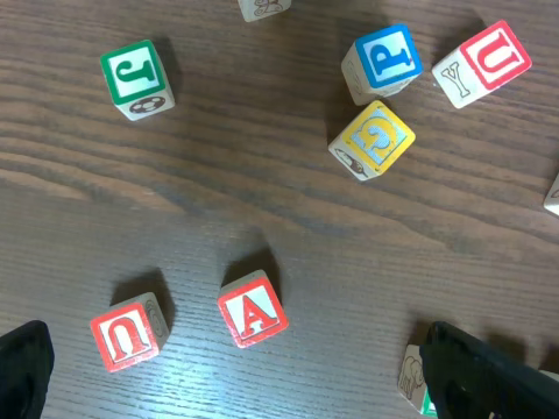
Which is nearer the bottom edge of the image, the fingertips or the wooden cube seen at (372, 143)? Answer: The fingertips.
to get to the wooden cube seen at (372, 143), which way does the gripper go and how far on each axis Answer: 2.9 inches right, then 0.6 inches up, then 4.9 inches forward.
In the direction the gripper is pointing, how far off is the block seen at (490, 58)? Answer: About 5.8 inches.
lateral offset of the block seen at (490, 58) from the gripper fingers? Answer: 5.5 inches right.
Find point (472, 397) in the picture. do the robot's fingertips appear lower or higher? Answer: Higher.
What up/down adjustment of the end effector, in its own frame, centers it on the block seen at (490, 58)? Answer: 2.2 inches up.
